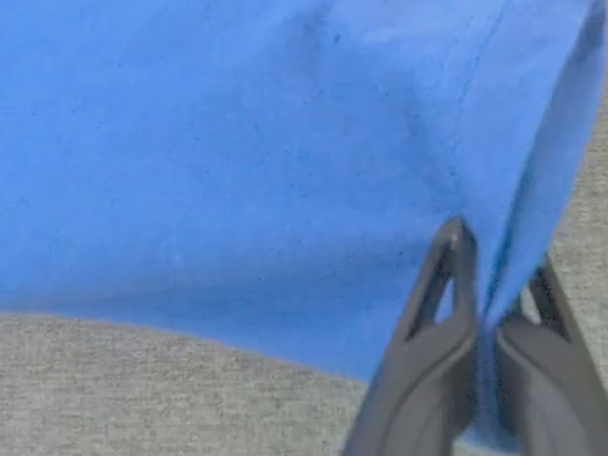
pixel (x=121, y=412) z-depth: 185 millimetres
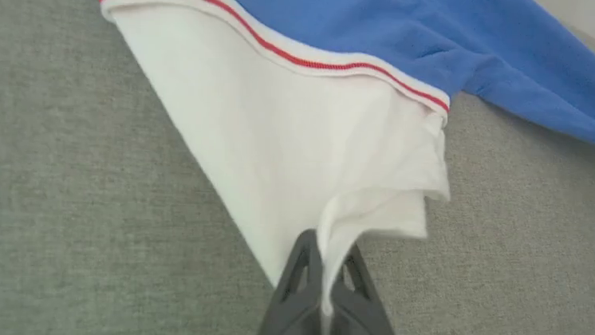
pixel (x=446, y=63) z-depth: 222 millimetres
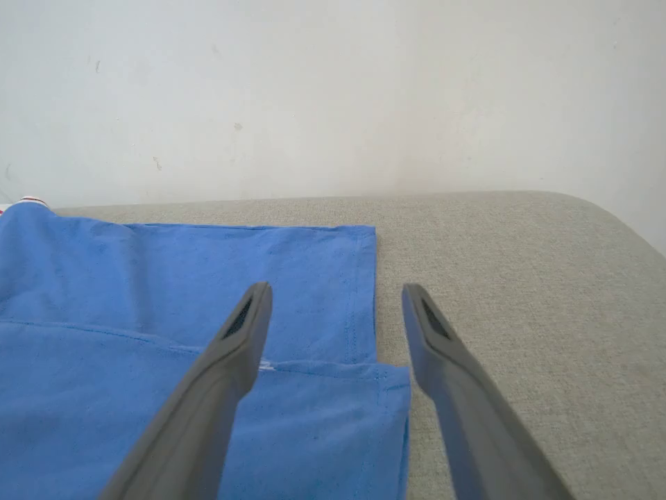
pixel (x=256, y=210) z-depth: 370 millimetres
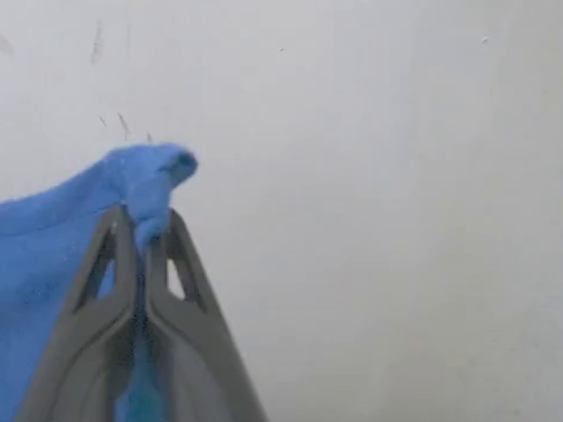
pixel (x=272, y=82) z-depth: 356 millimetres
